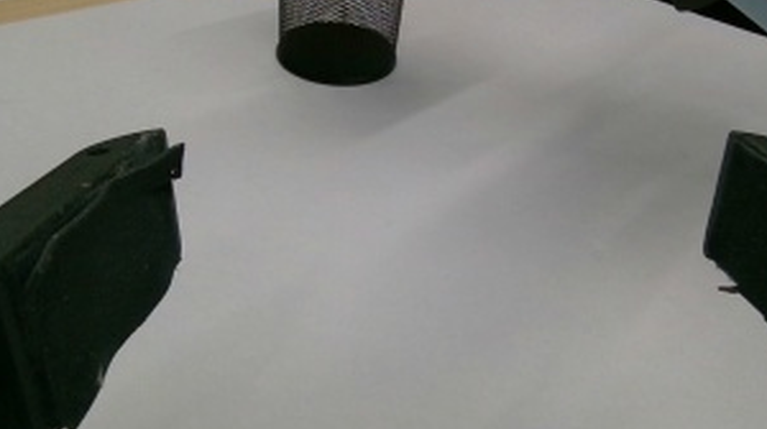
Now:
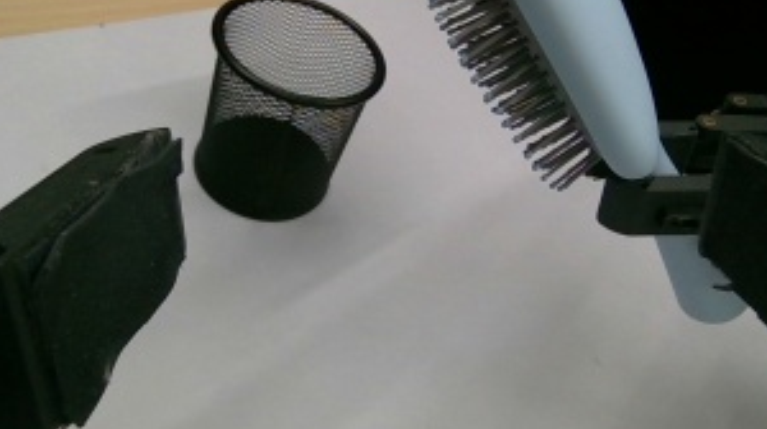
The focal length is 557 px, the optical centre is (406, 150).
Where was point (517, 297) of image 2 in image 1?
[593, 121]
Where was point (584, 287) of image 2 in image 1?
[660, 112]
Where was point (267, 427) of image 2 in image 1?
[377, 207]
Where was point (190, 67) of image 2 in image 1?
[261, 4]
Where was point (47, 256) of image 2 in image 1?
on the gripper
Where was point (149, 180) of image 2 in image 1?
on the gripper
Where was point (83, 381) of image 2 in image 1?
on the gripper
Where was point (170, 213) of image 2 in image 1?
on the gripper
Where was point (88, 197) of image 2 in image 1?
on the gripper
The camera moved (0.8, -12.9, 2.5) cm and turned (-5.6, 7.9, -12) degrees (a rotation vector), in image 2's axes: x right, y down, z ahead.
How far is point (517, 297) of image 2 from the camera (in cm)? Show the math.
Same point in image 1: (593, 121)
Lens distortion: small
With the camera's turn undone = (593, 121) rotated by (5.6, -7.9, 12) degrees = (520, 99)
Parallax in y = 99 - 297 = -198 px
Pixels from centre = 99 - 150 = -51 px
Depth = (focal length · move down - pixels from centre · move ahead) / parallax = (557 · (-12.9) - (-51) · 2.5) / (-198) = (-7185.3 - (-127.5)) / (-198) = -7057.8 / (-198) = 35.6 cm
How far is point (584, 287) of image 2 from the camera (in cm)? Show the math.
Same point in image 1: (660, 112)
Lens distortion: small
With the camera's turn undone = (660, 112) rotated by (5.6, -7.9, 12) degrees = (582, 104)
Parallax in y = 104 - 287 = -183 px
Pixels from centre = 104 - 150 = -46 px
Depth = (focal length · move down - pixels from centre · move ahead) / parallax = (557 · (-12.9) - (-46) · 2.5) / (-183) = (-7185.3 - (-115)) / (-183) = -7070.3 / (-183) = 38.6 cm
